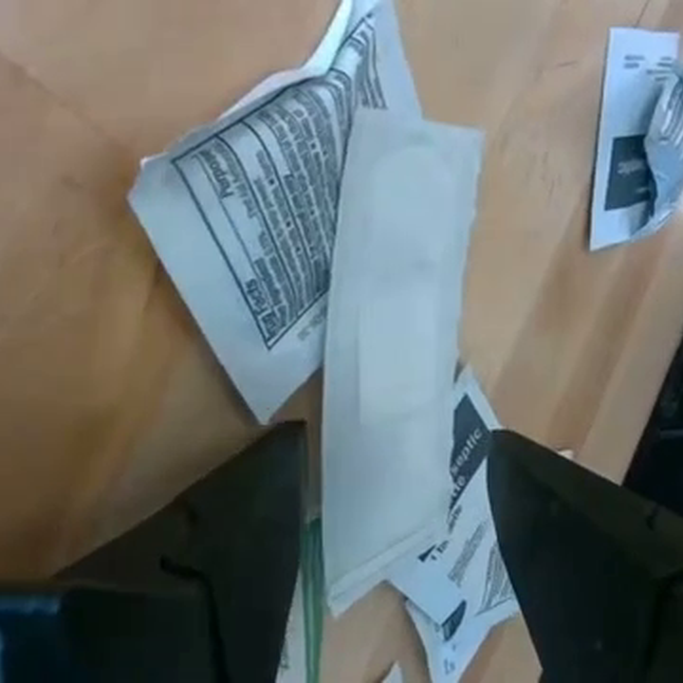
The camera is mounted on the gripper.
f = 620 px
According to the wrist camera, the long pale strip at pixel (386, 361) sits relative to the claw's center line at 1.3 cm up.
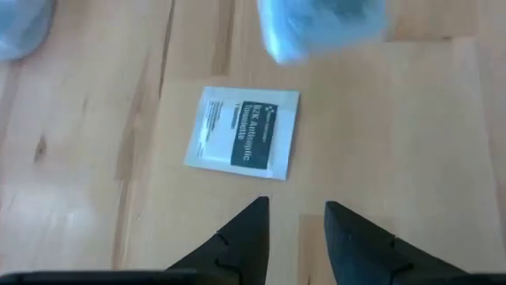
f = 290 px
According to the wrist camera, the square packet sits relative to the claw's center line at 1.6 cm up.
